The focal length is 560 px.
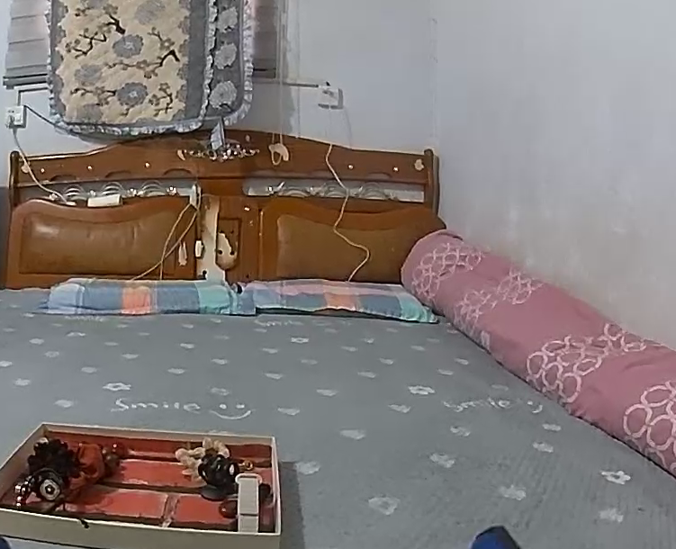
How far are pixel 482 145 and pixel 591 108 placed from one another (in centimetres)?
65.8

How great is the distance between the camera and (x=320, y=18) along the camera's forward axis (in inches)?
89.97

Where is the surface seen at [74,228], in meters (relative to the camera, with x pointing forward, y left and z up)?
(2.018, 1.025, 0.211)

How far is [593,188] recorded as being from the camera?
1.369 metres

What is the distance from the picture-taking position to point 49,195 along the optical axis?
6.837 feet

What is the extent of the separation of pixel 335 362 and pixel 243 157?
124.0 centimetres

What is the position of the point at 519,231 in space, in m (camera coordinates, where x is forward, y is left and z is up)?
(1.751, -0.596, 0.153)

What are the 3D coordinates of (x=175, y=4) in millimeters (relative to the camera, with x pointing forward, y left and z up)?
(2093, 623, 1175)

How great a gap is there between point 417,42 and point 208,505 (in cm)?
229.3

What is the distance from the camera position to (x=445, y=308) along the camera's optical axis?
5.970 ft

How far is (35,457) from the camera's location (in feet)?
1.803

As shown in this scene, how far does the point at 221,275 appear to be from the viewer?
2.126 metres

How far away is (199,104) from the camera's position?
2106mm

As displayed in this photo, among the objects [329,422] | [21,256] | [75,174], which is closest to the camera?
[329,422]

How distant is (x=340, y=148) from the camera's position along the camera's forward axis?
7.627ft

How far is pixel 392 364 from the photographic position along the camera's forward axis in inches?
50.42

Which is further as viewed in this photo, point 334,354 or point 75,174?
point 75,174

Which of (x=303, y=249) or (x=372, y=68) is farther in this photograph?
(x=372, y=68)

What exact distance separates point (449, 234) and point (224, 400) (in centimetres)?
135.2

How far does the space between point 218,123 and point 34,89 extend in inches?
33.74

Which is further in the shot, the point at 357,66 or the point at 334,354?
the point at 357,66

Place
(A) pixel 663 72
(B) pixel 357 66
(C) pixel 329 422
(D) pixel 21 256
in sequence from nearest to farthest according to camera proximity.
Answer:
(C) pixel 329 422
(A) pixel 663 72
(D) pixel 21 256
(B) pixel 357 66

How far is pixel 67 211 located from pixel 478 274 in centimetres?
158.2
